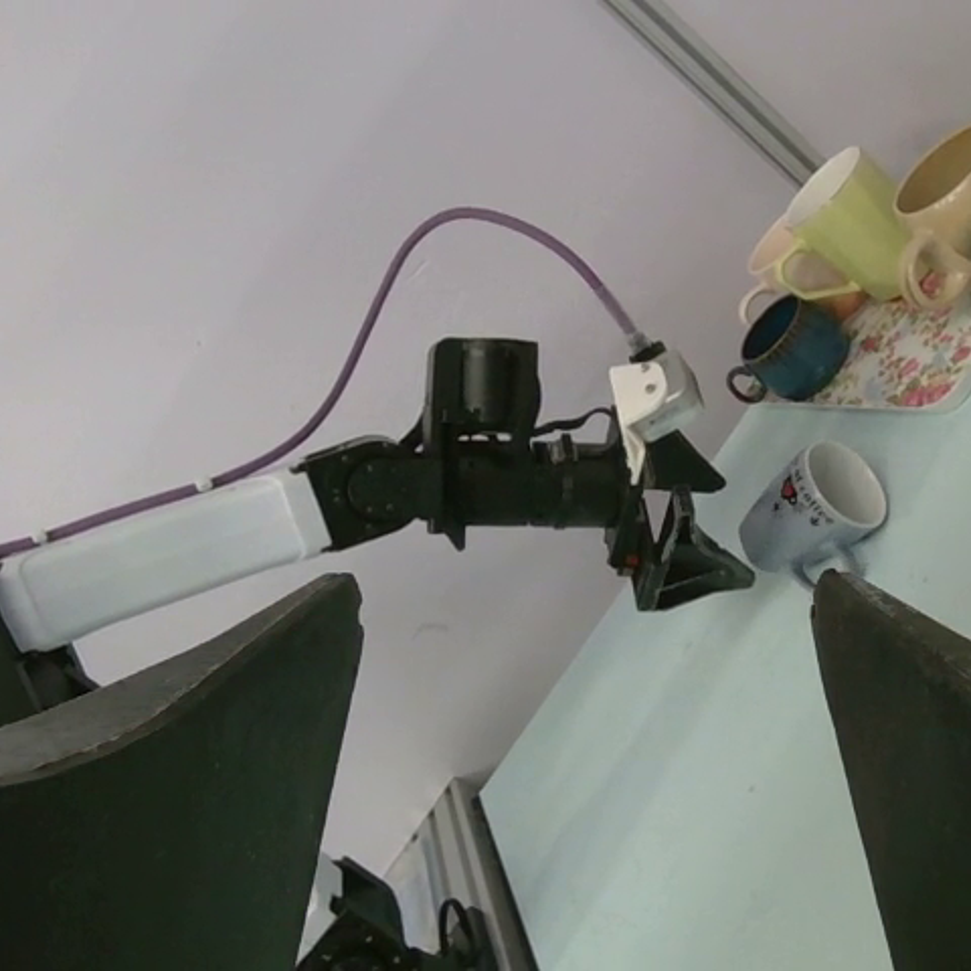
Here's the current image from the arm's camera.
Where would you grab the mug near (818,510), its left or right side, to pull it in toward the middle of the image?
Left
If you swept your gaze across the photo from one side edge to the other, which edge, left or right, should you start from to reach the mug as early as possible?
Right
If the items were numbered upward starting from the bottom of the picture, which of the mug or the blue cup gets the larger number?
The blue cup
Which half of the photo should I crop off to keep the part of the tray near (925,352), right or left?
Left
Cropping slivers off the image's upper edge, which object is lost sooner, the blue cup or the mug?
The blue cup
